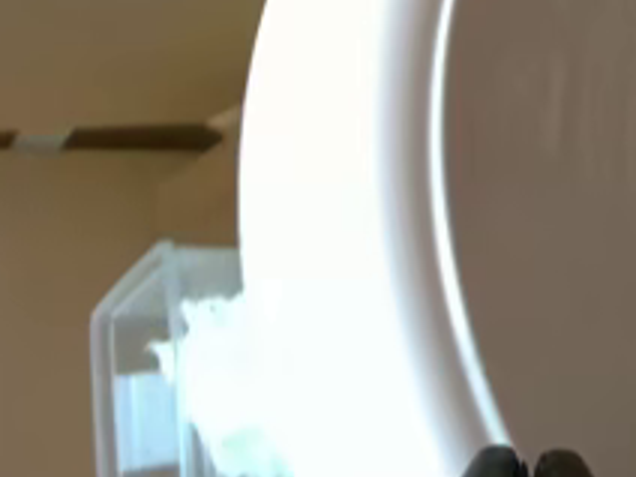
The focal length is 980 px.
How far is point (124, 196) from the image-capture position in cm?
110.0

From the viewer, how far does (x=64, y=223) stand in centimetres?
108.6

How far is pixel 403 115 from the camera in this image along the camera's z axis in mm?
114

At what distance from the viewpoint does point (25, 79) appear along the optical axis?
0.62 metres

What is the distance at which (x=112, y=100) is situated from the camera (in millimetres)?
689

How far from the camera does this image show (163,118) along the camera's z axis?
0.75 metres

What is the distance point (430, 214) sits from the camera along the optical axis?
4.43 inches

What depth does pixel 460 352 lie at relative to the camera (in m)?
0.11

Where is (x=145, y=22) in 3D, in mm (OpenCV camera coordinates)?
(-87, -113, 526)

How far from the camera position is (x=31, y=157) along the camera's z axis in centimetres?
106.8
